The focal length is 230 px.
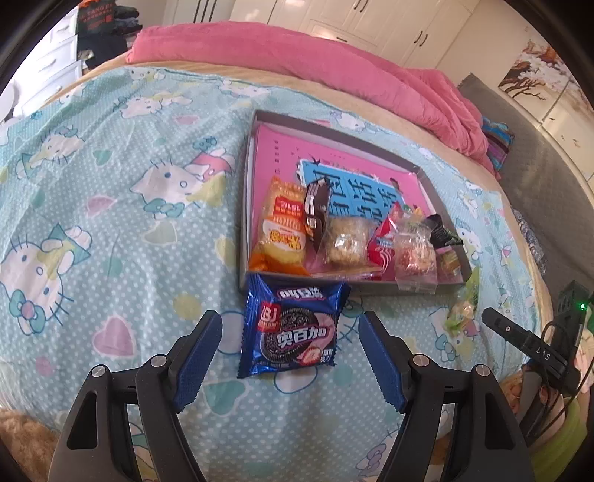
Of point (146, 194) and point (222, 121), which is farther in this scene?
point (222, 121)

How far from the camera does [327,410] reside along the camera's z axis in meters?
0.144

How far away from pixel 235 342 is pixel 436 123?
37.60 inches

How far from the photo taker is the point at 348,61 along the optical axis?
469mm

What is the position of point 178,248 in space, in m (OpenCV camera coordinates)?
(-0.086, -0.004, 0.158)

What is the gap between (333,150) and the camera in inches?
11.91

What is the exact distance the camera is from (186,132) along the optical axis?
0.220 m

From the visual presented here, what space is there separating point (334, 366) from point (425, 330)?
0.129 m

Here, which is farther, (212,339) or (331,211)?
(331,211)

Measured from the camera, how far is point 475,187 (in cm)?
51.8

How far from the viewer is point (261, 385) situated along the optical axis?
0.138 m

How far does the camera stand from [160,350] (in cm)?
12.4

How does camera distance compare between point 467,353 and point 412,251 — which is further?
point 467,353

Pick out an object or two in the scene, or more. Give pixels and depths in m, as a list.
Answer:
- pink duvet [315,63]: 0.437 m
- Hello Kitty sheet [111,222]: 0.151 m
- grey tray [393,288]: 0.195 m
- blue Oreo-style cookie pack [291,330]: 0.138 m

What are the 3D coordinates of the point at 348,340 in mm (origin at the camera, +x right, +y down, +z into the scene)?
(47, 72, 177)

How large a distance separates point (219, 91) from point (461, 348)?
1.731 ft

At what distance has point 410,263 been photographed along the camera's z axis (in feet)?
0.607

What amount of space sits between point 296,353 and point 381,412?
107 millimetres
